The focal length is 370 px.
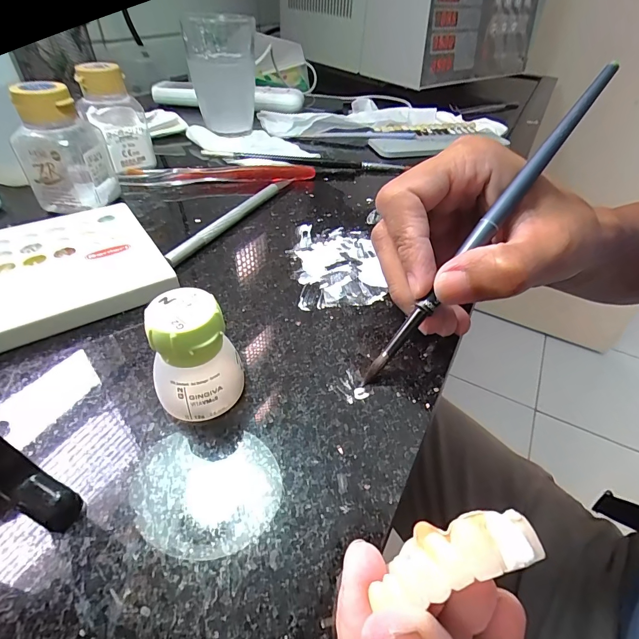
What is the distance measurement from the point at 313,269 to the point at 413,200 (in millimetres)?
80

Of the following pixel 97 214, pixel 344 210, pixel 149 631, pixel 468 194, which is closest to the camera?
pixel 149 631

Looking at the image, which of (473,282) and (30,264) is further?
(30,264)

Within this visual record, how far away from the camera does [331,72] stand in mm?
658

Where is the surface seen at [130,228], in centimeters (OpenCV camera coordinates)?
(-11.3, -5.5, 22.1)

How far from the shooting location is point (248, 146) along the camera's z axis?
0.36m

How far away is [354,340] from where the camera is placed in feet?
0.58

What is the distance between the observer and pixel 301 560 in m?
0.11

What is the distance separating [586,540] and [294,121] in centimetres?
50.6

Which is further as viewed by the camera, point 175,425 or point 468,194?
point 468,194

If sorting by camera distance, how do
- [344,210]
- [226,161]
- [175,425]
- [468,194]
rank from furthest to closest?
[226,161]
[344,210]
[468,194]
[175,425]

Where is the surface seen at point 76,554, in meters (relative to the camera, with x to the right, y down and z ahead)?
(-0.071, 0.068, 0.107)

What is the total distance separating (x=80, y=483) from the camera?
12.2cm

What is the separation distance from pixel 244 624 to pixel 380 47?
2.507ft

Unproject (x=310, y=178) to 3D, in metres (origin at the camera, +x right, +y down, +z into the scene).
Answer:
(-0.007, -0.117, 0.306)

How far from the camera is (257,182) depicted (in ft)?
0.98

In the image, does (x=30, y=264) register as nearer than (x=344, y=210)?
Yes

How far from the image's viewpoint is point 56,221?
0.22 meters

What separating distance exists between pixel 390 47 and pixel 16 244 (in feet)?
2.25

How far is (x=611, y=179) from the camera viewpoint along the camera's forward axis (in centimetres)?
89.3

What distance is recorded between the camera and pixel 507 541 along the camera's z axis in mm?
84

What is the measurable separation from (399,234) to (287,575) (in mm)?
127

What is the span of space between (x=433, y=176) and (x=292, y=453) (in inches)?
4.89
